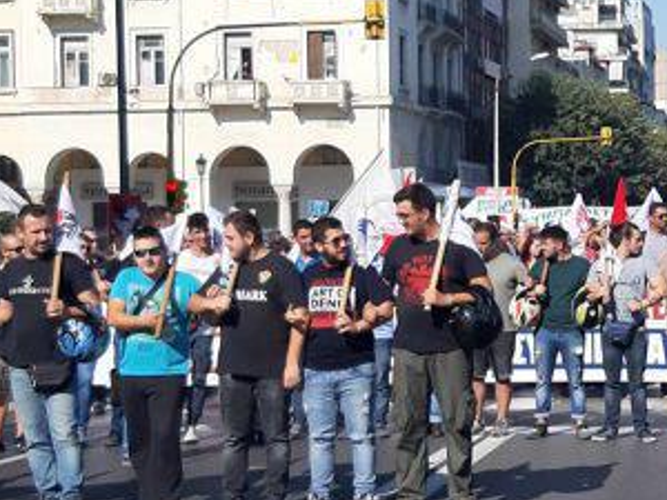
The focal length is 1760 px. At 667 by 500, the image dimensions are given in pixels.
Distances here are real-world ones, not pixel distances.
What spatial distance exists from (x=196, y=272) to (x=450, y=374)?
171 centimetres

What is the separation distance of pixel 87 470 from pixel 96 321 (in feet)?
9.19

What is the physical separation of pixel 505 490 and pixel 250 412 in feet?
7.11

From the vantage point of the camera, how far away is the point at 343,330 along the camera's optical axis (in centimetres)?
1074

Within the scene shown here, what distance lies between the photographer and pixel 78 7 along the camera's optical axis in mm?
59051

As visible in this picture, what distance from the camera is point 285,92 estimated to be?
59.4m

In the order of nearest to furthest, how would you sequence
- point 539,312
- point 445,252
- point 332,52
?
point 445,252 < point 539,312 < point 332,52

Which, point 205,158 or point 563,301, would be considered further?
point 205,158

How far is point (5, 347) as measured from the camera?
37.3 ft

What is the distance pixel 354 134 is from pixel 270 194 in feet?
14.5

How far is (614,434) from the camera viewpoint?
49.6 feet

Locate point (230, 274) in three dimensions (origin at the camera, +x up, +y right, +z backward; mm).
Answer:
(-152, -631, -11198)

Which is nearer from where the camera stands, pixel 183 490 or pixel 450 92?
pixel 183 490

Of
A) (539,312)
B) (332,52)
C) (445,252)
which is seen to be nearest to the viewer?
(445,252)

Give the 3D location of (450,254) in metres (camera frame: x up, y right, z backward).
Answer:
(-0.03, 0.71, -10.74)

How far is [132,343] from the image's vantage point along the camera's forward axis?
1101 cm

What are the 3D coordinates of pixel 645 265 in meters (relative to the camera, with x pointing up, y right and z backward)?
(-0.15, 2.98, -16.65)

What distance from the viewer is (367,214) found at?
1725 cm

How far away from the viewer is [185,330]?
11.2 m

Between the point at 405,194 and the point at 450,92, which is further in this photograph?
the point at 450,92

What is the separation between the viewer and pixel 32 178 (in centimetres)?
6020

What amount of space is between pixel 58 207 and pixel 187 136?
38468 mm

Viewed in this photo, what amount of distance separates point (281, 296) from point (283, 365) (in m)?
0.44
